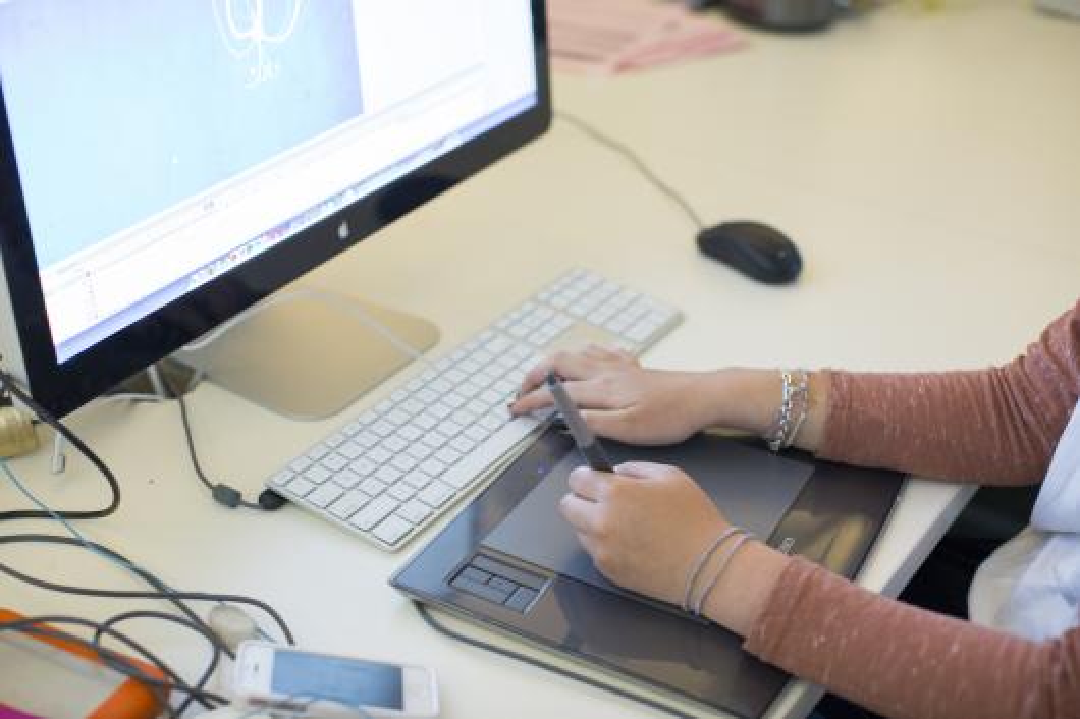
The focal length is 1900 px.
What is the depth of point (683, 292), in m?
1.777
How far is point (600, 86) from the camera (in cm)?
221.9
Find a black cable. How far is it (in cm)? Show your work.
Pixel: (632, 161)
Edges: (559, 111), (704, 220)
Size in the image = sqrt((704 - 559)^2 + (220 - 111)^2) = 181 px
True size: about 19.9 cm
Distance = focal length * true size / size in the image = 1900 * 19.9 / 181 = 208.9 cm
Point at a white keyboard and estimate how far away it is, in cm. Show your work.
Pixel: (459, 412)
Edges: (320, 514), (630, 290)
Size in the image = sqrt((630 - 320)^2 + (514 - 290)^2) = 382 px
True size: about 31.5 cm
Distance = focal length * true size / size in the image = 1900 * 31.5 / 382 = 156.7 cm
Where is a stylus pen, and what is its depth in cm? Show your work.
Pixel: (579, 428)
Edges: (549, 373), (606, 471)
Size in the image = sqrt((606 - 549)^2 + (471 - 373)^2) = 113 px
True size: about 8.8 cm
Distance = focal length * true size / size in the image = 1900 * 8.8 / 113 = 148.0 cm
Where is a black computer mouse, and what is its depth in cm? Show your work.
Pixel: (752, 251)
Edges: (697, 235), (801, 267)
Size in the image = sqrt((801 - 697)^2 + (267 - 235)^2) = 109 px
True size: about 10.3 cm
Distance = focal length * true size / size in the image = 1900 * 10.3 / 109 = 179.5 cm
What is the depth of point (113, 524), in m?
1.486
